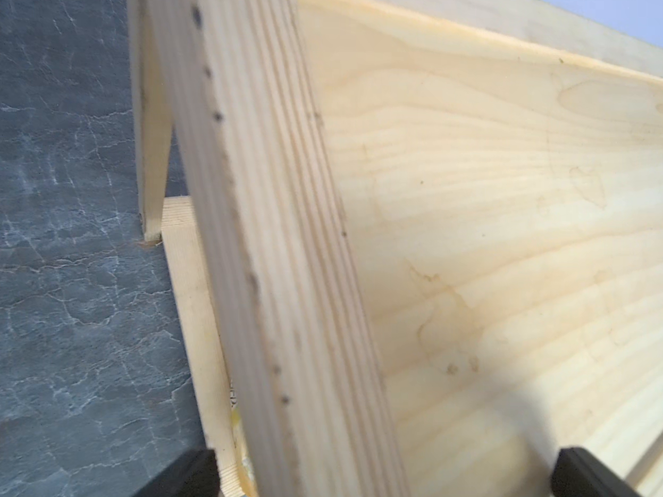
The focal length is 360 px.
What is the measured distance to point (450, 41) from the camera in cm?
10.2

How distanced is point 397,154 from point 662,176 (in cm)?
15.8

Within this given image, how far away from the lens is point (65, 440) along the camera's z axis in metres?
0.221

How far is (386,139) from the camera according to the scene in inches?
3.36

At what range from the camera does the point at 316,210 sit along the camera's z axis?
0.216 feet

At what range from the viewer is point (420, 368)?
0.076 m

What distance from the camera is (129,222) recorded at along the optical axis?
0.258 meters

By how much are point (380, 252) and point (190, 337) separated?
21.0cm

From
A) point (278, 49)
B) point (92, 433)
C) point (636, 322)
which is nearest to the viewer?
point (278, 49)

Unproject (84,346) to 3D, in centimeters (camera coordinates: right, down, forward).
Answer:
(-14.5, 5.6, 23.4)

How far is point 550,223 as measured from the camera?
10.8cm

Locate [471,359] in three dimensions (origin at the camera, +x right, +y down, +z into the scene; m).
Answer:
(0.035, 0.026, 0.083)

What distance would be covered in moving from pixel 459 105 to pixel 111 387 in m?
0.245

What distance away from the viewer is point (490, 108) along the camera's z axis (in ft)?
0.347

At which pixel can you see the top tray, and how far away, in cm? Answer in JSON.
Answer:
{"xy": [526, 227], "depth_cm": 10.3}

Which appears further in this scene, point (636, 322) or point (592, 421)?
point (636, 322)

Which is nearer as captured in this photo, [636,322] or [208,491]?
[208,491]

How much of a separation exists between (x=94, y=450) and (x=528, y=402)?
0.244 metres
